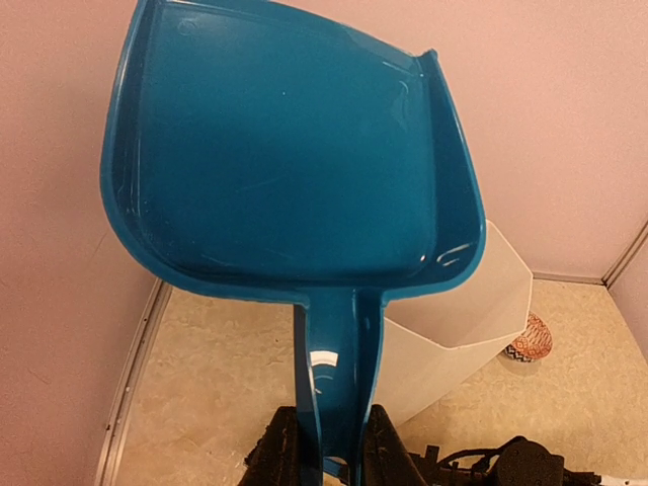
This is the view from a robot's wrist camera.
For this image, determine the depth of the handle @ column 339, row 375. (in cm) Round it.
9 centimeters
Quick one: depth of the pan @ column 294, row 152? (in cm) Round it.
11 centimeters
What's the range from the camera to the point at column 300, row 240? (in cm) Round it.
10 centimeters
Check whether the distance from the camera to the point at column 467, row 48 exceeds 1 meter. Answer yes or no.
no
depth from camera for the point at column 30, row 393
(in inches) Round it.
10 inches
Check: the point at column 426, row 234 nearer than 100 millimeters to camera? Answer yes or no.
no
